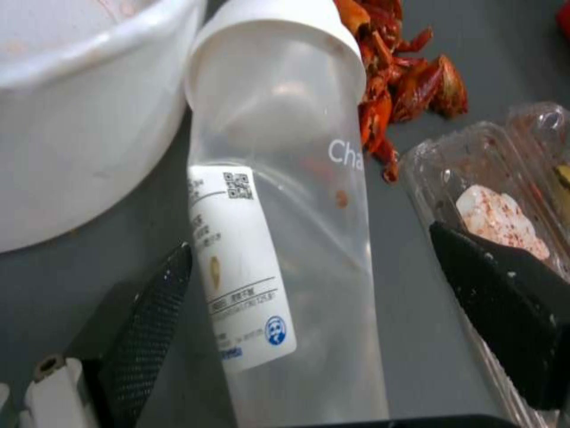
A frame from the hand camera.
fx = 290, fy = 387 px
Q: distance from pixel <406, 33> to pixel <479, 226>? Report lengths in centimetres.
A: 16.9 centimetres
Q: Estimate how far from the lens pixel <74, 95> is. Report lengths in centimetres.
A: 8.5 centimetres
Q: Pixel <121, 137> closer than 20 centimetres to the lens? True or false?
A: true
